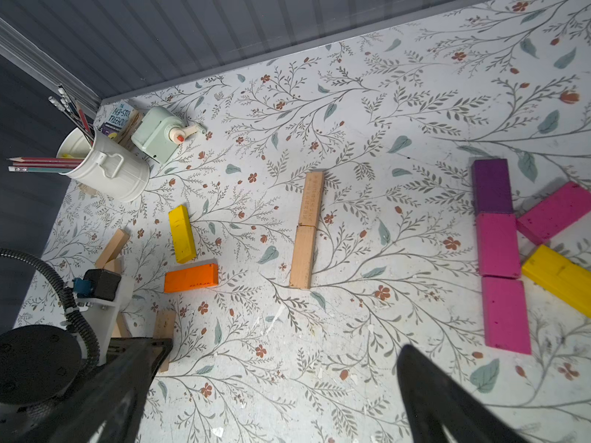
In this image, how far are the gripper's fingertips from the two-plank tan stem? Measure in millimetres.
Looks like 241 mm.
